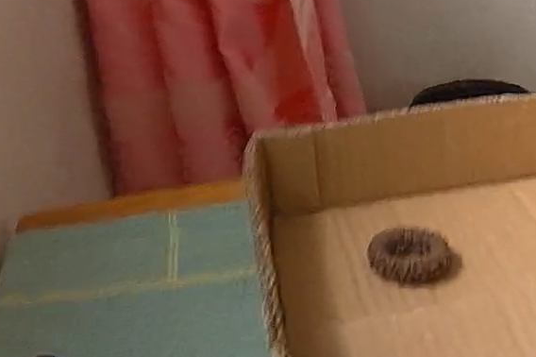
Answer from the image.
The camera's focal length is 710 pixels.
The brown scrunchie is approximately 1.9 in in width.
